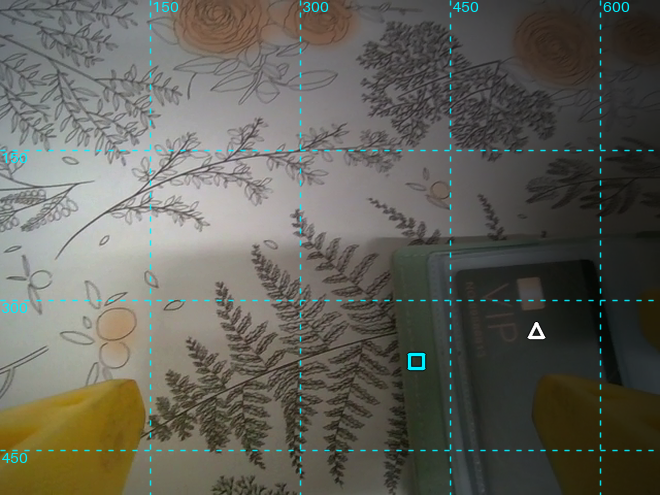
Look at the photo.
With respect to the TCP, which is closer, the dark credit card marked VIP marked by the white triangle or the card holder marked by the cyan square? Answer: Go with the card holder.
